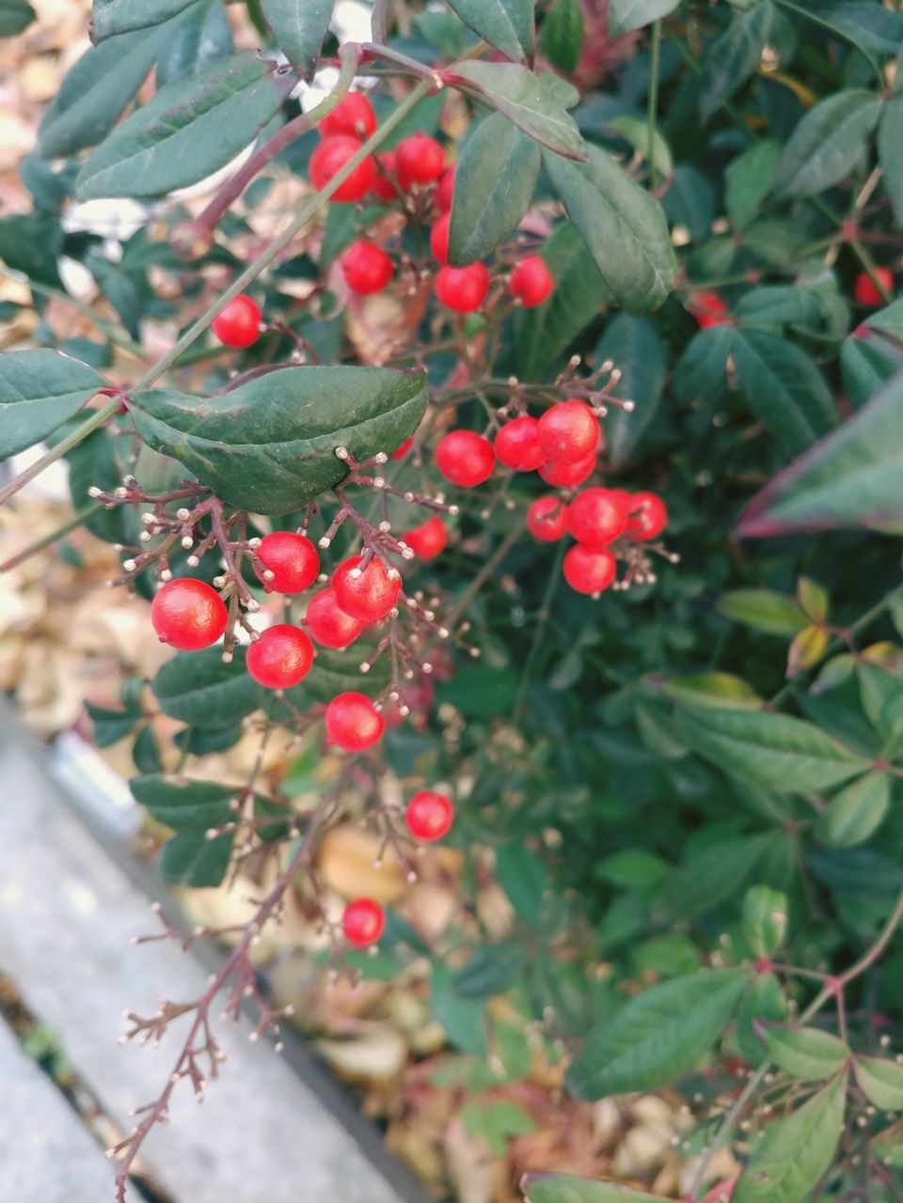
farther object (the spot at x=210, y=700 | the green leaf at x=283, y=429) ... the spot at x=210, y=700
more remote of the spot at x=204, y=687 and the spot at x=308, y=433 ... the spot at x=204, y=687
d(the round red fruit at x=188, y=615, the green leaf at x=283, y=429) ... 2.5 cm
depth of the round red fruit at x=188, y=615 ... 13.5 cm
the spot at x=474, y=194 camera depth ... 15.0 cm
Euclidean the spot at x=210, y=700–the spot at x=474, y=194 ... 8.5 cm
